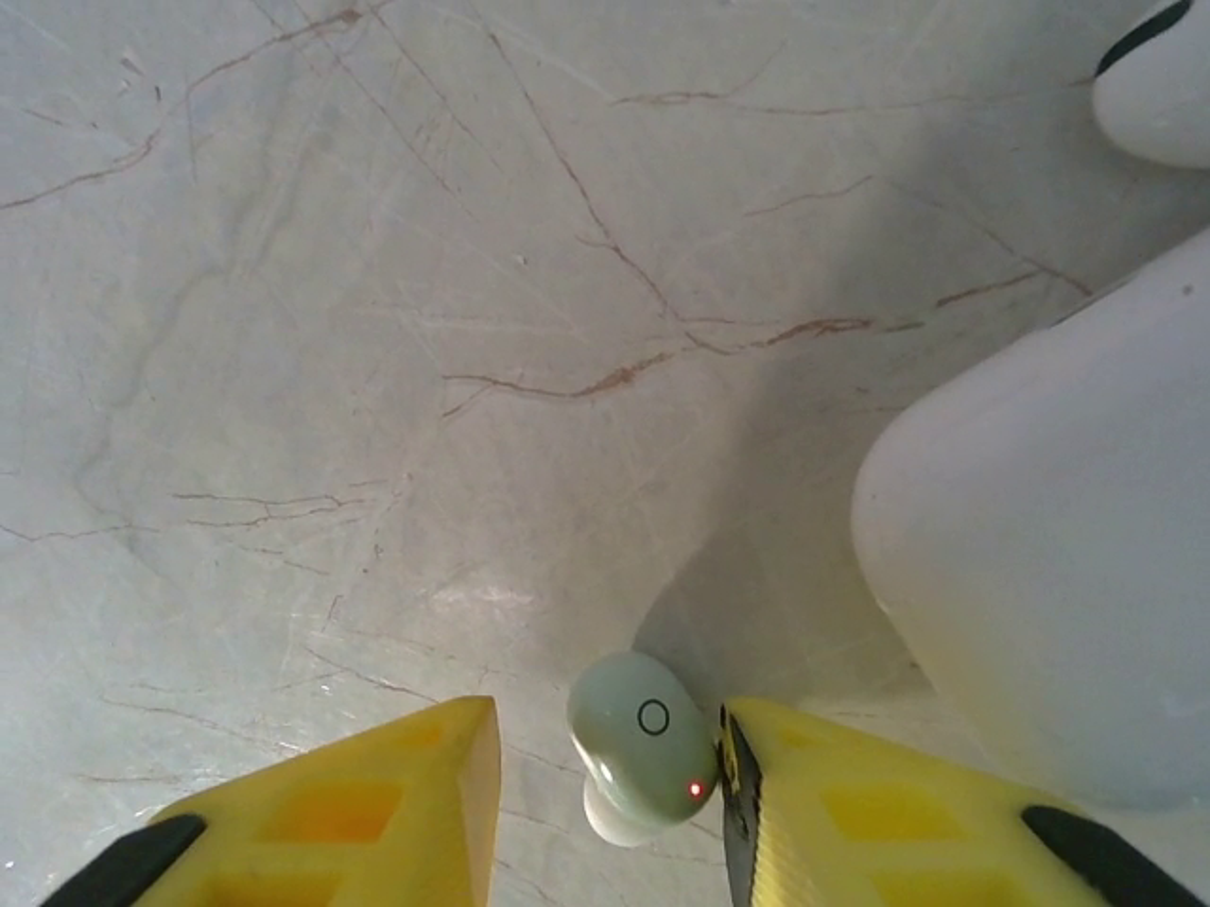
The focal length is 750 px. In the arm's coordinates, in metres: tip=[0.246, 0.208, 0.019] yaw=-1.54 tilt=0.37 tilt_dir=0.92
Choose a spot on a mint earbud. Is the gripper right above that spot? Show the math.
Mint earbud: at (641, 734)
Going straight down, the gripper lands at: (608, 736)
Offset right in the picture ≈ 0.004 m
Offset up in the picture ≈ 0.000 m
Picture right, in the arm's axes = (cos(yaw), sin(yaw)) = (cos(-1.54), sin(-1.54)) = (0.031, -1.000)
Picture up, in the arm's axes = (-sin(yaw), cos(yaw)) = (1.000, 0.031)
Move = offset right × picture right + offset up × picture up = 0.004 × (0.031, -1.000) + 0.000 × (1.000, 0.031) = (0.000, -0.004) m
Target = tip + move = (0.246, 0.208) + (0.000, -0.004) = (0.246, 0.204) m
Length of the move = √(0.000² + (-0.004)²) = 0.004 m
Lined up (within 0.02 m)? 0.004 < 0.02, so yes
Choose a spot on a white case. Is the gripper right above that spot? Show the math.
White case: at (1059, 569)
Going straight down, the gripper lands at: (608, 736)
Offset right in the picture ≈ 0.043 m
Offset up in the picture ≈ 0.031 m
Picture right, in the arm's axes = (cos(yaw), sin(yaw)) = (cos(-1.54), sin(-1.54)) = (0.031, -1.000)
Picture up, in the arm's axes = (-sin(yaw), cos(yaw)) = (1.000, 0.031)
Move = offset right × picture right + offset up × picture up = 0.043 × (0.031, -1.000) + 0.031 × (1.000, 0.031) = (0.032, -0.042) m
Target = tip + move = (0.246, 0.208) + (0.032, -0.042) = (0.278, 0.166) m
Length of the move = √(0.032² + (-0.042)²) = 0.053 m
Lined up (within 0.02 m)? 0.053 ≥ 0.02, so no
